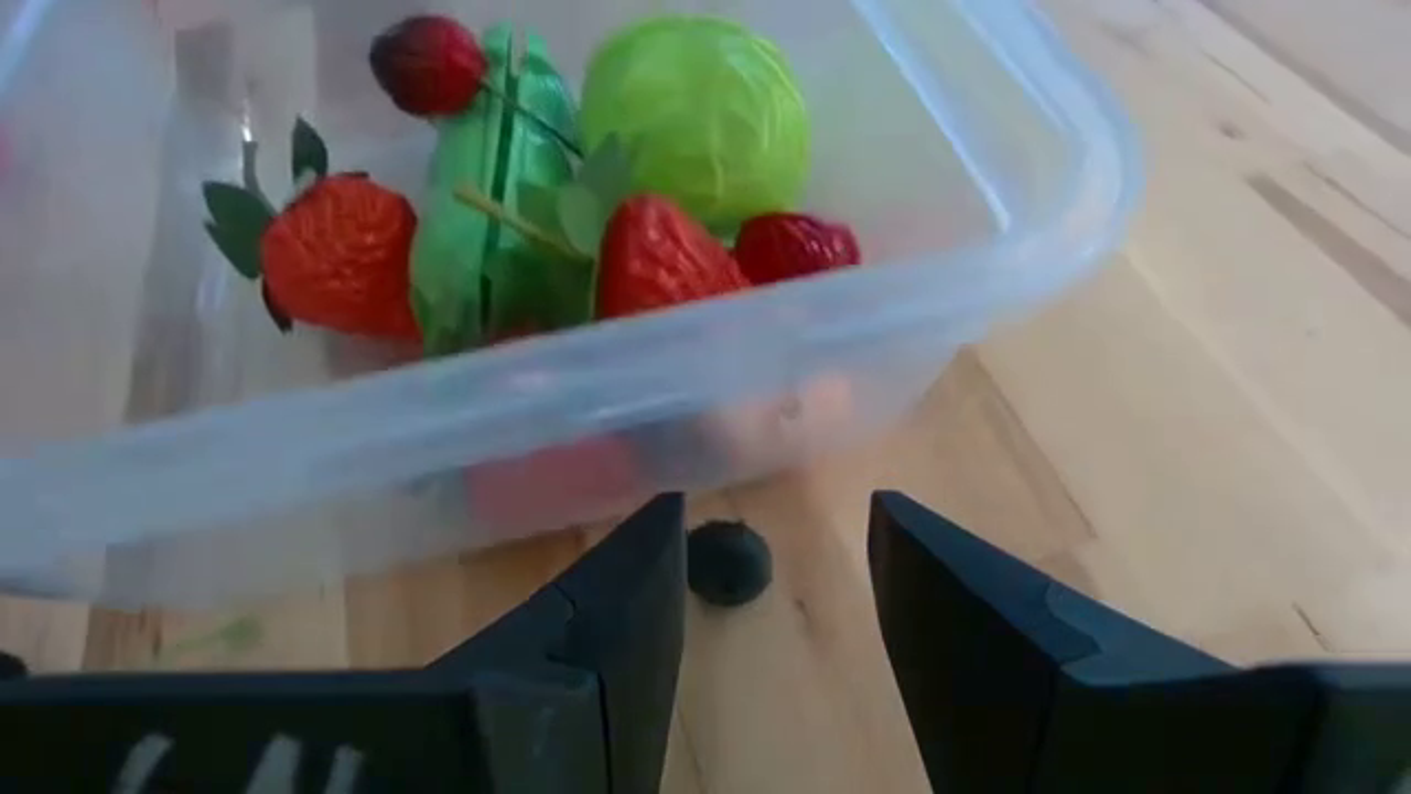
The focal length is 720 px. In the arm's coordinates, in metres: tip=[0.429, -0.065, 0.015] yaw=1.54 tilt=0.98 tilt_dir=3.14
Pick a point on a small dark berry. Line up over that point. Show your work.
Small dark berry: at (728, 550)
Going straight down, the gripper lands at: (788, 521)
Error right in the picture ≈ -0.010 m
Error up in the picture ≈ 0.000 m
Picture right, in the arm's axes = (cos(yaw), sin(yaw)) = (cos(1.54), sin(1.54)) = (0.031, 1.000)
Picture up, in the arm's axes = (-sin(yaw), cos(yaw)) = (-1.000, 0.031)
Move = error right × picture right + error up × picture up = -0.010 × (0.031, 1.000) + 0.000 × (-1.000, 0.031) = (0.000, -0.010) m
Goal = tip + move = (0.429, -0.065) + (0.000, -0.010) = (0.429, -0.075) m
Length of the move = √(0.000² + (-0.010)²) = 0.010 m
Already lined up (within 0.02 m)? 0.010 < 0.02, so yes
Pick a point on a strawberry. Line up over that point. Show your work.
Strawberry: at (428, 62)
Going straight down, the gripper lands at: (788, 521)
Error right in the picture ≈ -0.069 m
Error up in the picture ≈ 0.092 m
Picture right, in the arm's axes = (cos(yaw), sin(yaw)) = (cos(1.54), sin(1.54)) = (0.031, 1.000)
Picture up, in the arm's axes = (-sin(yaw), cos(yaw)) = (-1.000, 0.031)
Move = error right × picture right + error up × picture up = -0.069 × (0.031, 1.000) + 0.092 × (-1.000, 0.031) = (-0.094, -0.066) m
Goal = tip + move = (0.429, -0.065) + (-0.094, -0.066) = (0.335, -0.131) m
Length of the move = √((-0.094)² + (-0.066)²) = 0.115 m
Already lined up (within 0.02 m)? 0.115 ≥ 0.02, so no
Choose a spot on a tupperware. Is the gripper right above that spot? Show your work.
Tupperware: at (148, 365)
Going straight down, the gripper lands at: (788, 521)
Error right in the picture ≈ -0.139 m
Error up in the picture ≈ 0.049 m
Picture right, in the arm's axes = (cos(yaw), sin(yaw)) = (cos(1.54), sin(1.54)) = (0.031, 1.000)
Picture up, in the arm's axes = (-sin(yaw), cos(yaw)) = (-1.000, 0.031)
Move = error right × picture right + error up × picture up = -0.139 × (0.031, 1.000) + 0.049 × (-1.000, 0.031) = (-0.053, -0.137) m
Goal = tip + move = (0.429, -0.065) + (-0.053, -0.137) = (0.376, -0.202) m
Length of the move = √((-0.053)² + (-0.137)²) = 0.147 m
Lined up (within 0.02 m)? 0.147 ≥ 0.02, so no
